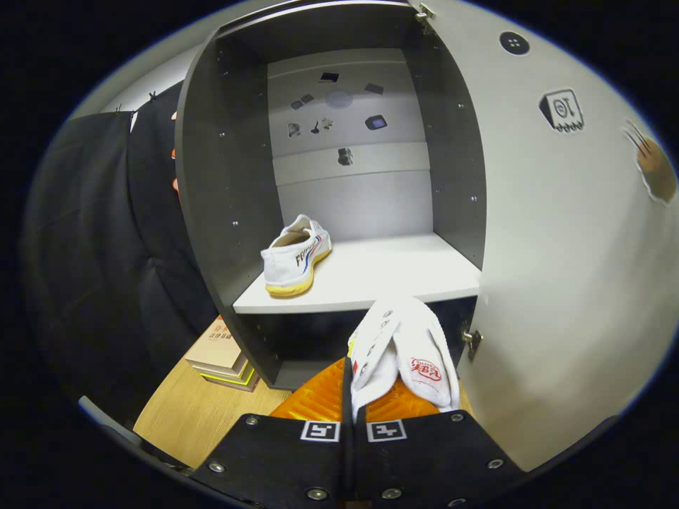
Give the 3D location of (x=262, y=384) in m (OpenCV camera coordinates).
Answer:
(-0.181, 0.340, 0.432)

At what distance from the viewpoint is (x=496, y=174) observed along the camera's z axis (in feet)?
0.60

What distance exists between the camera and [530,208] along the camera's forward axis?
0.456 feet

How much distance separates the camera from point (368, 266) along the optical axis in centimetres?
35.2

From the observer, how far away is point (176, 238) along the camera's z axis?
0.72 metres

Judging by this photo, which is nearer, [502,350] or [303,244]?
[502,350]

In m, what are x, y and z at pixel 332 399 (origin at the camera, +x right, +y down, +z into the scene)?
(-0.005, 0.079, 0.090)

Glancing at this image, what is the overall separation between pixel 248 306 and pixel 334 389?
8.06 inches

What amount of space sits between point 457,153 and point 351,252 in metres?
0.27

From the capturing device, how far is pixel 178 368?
1.607 ft

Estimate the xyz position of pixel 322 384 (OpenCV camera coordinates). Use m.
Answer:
(-0.010, 0.079, 0.105)

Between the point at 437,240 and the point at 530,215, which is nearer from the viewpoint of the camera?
the point at 530,215

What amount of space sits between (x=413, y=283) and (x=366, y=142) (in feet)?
1.16

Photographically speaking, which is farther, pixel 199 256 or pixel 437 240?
pixel 437 240

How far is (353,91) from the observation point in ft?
1.30

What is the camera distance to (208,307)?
80.1 centimetres

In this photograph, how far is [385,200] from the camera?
1.569 ft

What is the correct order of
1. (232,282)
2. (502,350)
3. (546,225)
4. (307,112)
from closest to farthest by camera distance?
1. (546,225)
2. (502,350)
3. (232,282)
4. (307,112)

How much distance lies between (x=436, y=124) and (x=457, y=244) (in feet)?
0.85

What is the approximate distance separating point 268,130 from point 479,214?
46.5cm

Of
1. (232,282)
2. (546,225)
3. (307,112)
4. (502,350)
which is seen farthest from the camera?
(307,112)

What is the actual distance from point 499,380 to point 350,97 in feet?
2.07

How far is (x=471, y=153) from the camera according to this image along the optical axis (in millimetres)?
246
